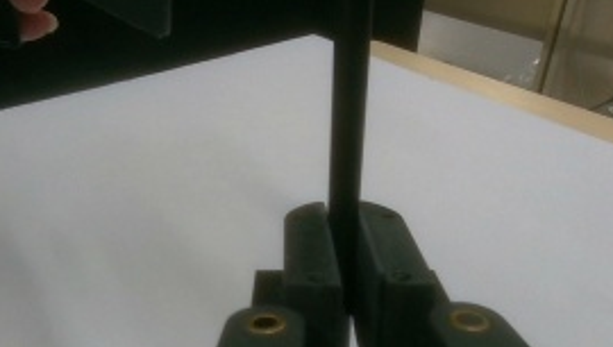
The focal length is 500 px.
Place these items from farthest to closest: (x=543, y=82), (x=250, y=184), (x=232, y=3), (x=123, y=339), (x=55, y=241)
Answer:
(x=543, y=82)
(x=232, y=3)
(x=250, y=184)
(x=55, y=241)
(x=123, y=339)

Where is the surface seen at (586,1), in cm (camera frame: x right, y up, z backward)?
(79.4, 48.7, -145.0)

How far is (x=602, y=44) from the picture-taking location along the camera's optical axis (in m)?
1.468

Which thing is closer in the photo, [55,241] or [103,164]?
[55,241]

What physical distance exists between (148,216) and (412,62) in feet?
1.334

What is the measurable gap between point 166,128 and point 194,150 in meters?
0.049

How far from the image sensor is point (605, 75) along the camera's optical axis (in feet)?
5.697

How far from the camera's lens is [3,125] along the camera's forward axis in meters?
0.427

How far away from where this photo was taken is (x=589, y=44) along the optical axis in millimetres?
1496

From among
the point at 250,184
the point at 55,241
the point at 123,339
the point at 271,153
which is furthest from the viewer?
the point at 271,153

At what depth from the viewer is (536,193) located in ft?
1.097

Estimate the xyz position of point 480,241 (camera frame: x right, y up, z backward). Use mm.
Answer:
(103, -41, -292)

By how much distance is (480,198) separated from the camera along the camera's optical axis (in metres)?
0.331

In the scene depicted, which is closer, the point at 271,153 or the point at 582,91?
the point at 271,153

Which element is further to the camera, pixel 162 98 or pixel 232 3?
pixel 232 3

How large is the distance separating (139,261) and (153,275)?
0.052 feet

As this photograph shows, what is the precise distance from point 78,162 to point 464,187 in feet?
0.937

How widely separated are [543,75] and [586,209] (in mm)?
1453

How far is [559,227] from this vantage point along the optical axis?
304 mm

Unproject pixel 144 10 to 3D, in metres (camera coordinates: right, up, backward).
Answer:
(-0.048, 0.048, -0.148)

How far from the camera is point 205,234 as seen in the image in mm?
299

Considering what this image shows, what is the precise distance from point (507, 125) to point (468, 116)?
0.107ft

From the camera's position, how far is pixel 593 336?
9.07 inches
